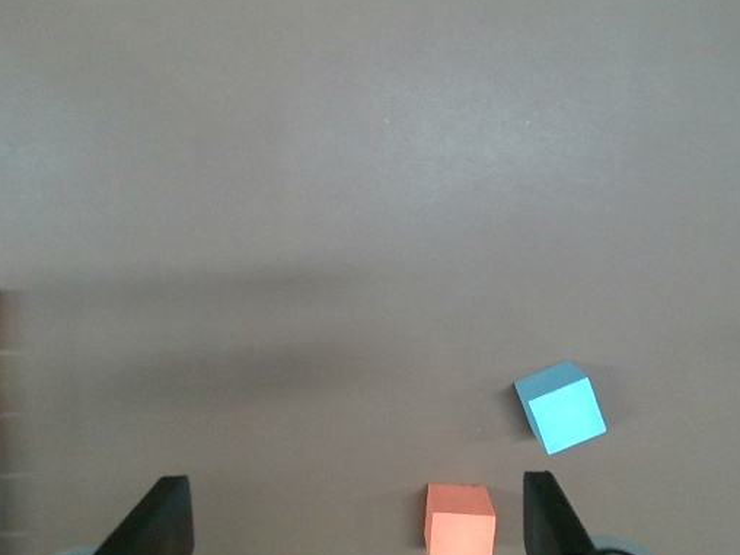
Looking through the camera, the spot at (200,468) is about 0.592 m away.
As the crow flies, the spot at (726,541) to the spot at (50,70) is 0.848 m.
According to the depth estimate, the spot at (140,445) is 0.588 m from the camera.
